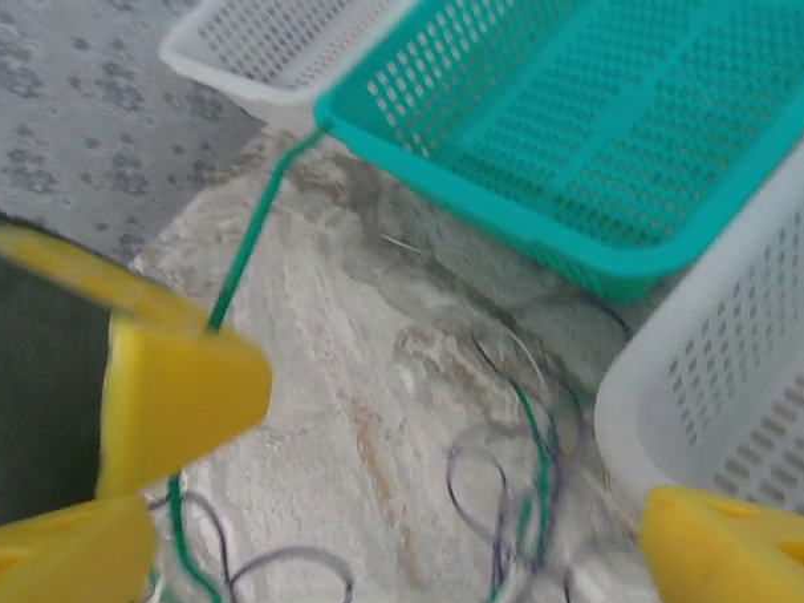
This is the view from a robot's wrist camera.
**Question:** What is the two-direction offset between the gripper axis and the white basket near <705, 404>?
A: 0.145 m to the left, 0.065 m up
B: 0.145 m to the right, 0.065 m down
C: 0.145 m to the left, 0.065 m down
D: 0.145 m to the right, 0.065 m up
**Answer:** B

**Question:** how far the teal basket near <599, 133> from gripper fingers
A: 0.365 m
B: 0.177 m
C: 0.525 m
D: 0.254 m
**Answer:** A

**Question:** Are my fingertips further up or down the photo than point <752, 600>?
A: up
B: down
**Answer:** A

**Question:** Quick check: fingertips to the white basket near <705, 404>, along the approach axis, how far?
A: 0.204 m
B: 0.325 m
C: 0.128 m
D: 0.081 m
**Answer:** C

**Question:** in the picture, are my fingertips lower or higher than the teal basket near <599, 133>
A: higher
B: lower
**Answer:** B

